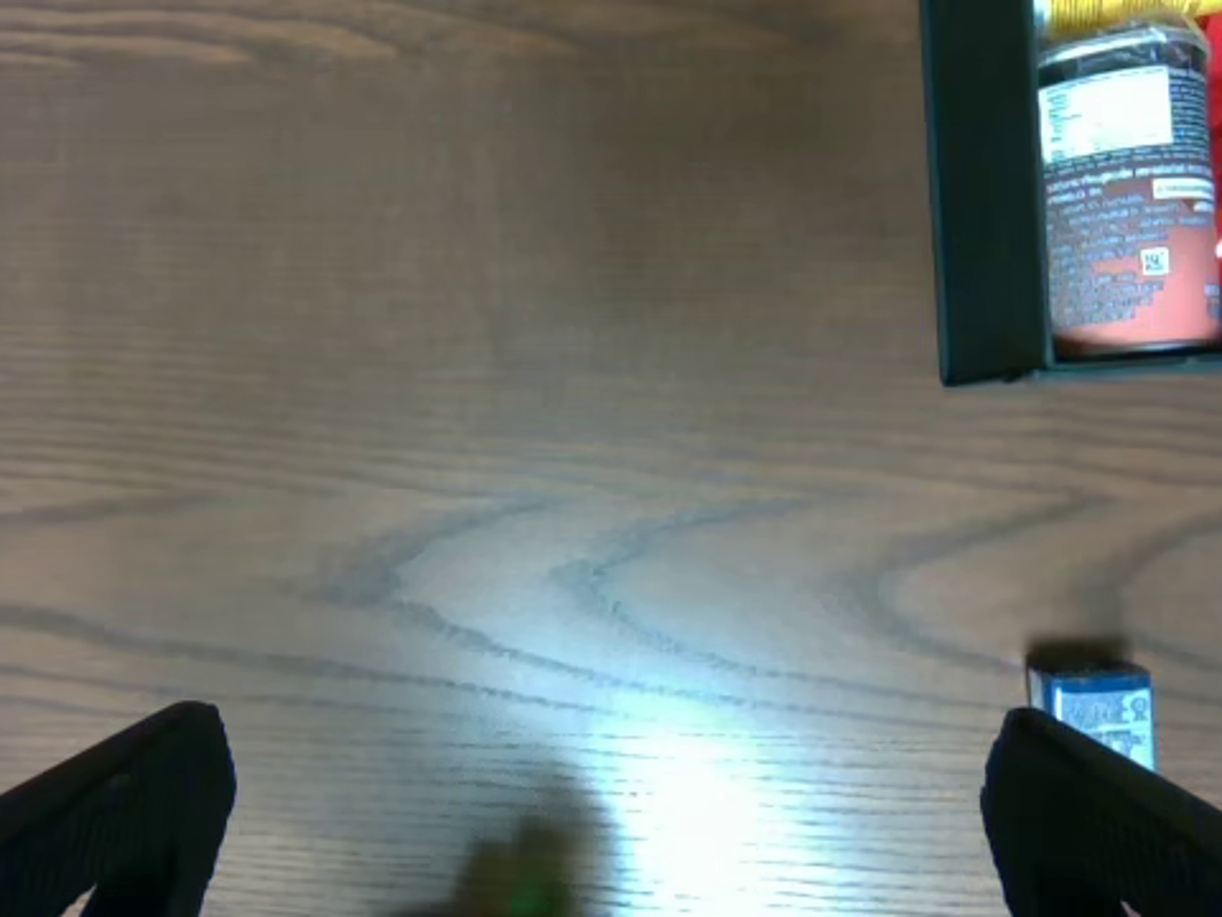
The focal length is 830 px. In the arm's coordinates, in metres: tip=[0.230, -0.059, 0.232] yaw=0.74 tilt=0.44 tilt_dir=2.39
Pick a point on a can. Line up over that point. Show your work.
Can: at (1134, 271)
Spot straight below the gripper: (615, 528)
Gap right in the picture ~ 0.165 m
Gap up in the picture ~ 0.092 m
Picture right, in the arm's axes = (cos(yaw), sin(yaw)) = (cos(0.74), sin(0.74)) = (0.738, 0.674)
Picture up, in the arm's axes = (-sin(yaw), cos(yaw)) = (-0.674, 0.738)
Move = gap right * picture right + gap up * picture up = 0.165 * (0.738, 0.674) + 0.092 * (-0.674, 0.738) = (0.060, 0.179) m
Goal = tip + move = (0.230, -0.059) + (0.060, 0.179) = (0.290, 0.120) m
Length of the move = sqrt(0.060**2 + 0.179**2) = 0.189 m
Lined up before moving (within 0.02 m)? 0.189 >= 0.02, so no
